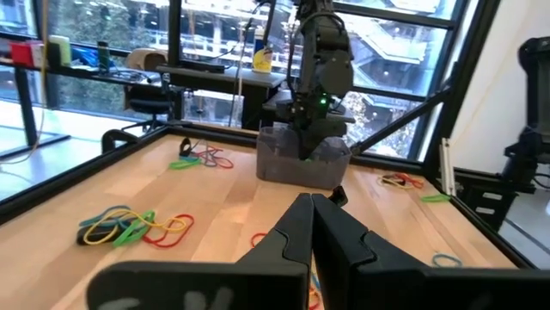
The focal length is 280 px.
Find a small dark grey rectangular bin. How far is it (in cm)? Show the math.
Pixel: (318, 172)
Edge pixels: (257, 151), (346, 165)
Apparent span = sqrt((346 - 257)^2 + (165 - 151)^2) = 90 px
Real span: about 18.1 cm
Depth = focal length * real span / apparent span = 280 * 18.1 / 90 = 56.3 cm
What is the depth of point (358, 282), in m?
0.056
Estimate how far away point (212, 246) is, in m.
0.361
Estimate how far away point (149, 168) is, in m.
0.549
